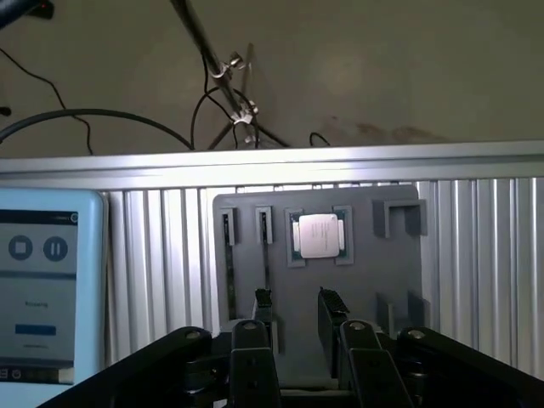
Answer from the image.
If the blue-edged tablet shifted slightly left in the frame, would the horizontal distance between the blue-edged tablet and the square silver processor shrink?
(A) yes
(B) no
Answer:
B
Excluding the object nearer the left edge of the view, which one remains, the blue-edged tablet or the square silver processor?
(A) the square silver processor
(B) the blue-edged tablet
Answer:
A
